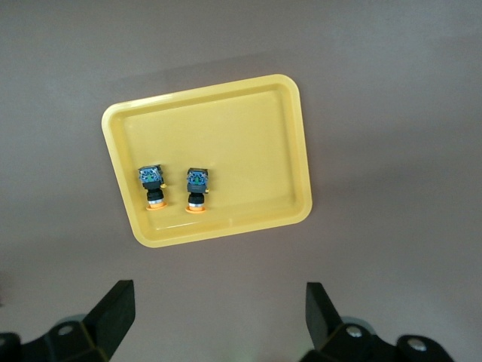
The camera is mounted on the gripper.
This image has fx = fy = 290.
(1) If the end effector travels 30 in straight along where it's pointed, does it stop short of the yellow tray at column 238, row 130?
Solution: nope
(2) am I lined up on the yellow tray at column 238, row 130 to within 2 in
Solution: nope
